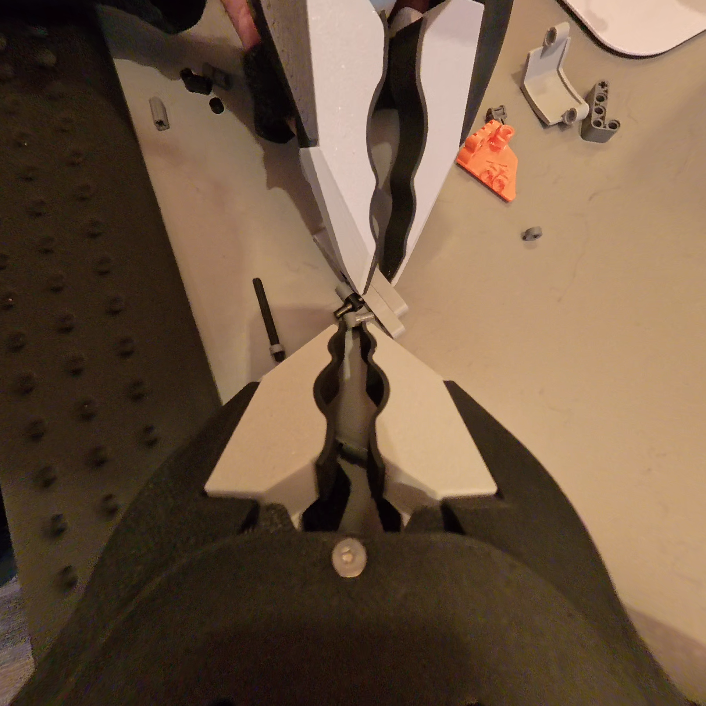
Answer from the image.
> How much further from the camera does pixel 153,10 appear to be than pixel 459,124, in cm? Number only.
4.3
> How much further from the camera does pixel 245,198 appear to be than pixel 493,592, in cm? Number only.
12.5
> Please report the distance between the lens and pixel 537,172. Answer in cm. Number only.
16.6
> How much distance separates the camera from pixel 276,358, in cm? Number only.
15.0
